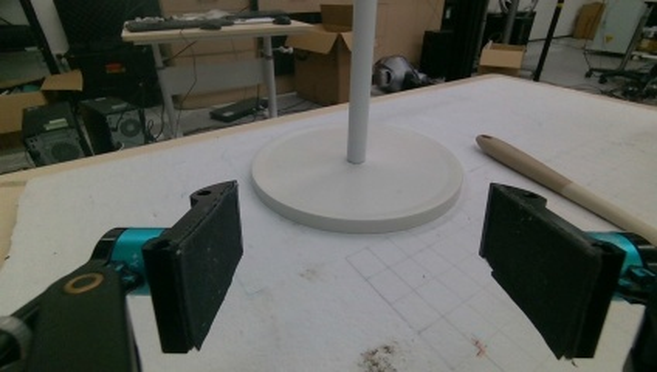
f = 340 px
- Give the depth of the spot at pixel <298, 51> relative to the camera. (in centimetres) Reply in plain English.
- The spot at pixel <298, 51> has a depth from the camera of 245.9 centimetres.
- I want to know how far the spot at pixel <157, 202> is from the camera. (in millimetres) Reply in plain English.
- In this image, the depth of the spot at pixel <157, 202> is roughly 299 millimetres.
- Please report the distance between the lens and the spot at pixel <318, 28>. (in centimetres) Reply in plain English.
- Looking through the camera, the spot at pixel <318, 28> is about 243.8 centimetres away.
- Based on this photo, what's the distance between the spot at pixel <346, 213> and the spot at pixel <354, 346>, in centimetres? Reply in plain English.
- The direct distance between the spot at pixel <346, 213> and the spot at pixel <354, 346> works out to 10.5 centimetres.
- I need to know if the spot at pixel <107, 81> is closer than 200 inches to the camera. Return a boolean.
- true
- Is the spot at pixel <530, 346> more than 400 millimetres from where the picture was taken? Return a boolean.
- false
